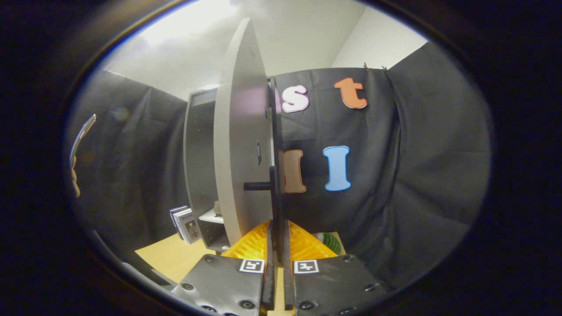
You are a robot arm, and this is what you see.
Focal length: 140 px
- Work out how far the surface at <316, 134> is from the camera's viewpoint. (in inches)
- 30.8 inches
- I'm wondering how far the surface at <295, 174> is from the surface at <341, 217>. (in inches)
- 17.1 inches
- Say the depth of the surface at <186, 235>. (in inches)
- 23.9 inches
